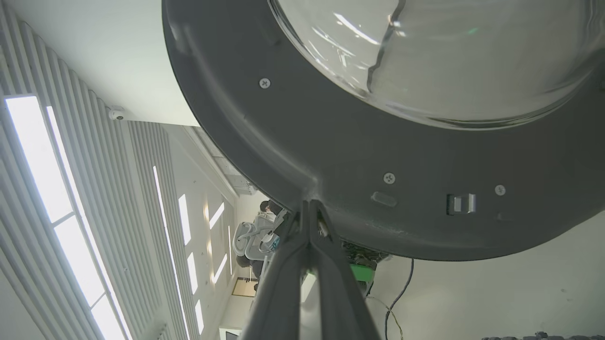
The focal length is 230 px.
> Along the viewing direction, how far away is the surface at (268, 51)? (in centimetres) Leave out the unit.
16.2
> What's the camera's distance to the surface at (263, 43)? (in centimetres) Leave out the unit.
16.2
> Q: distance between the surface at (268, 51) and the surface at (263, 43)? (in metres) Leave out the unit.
0.007
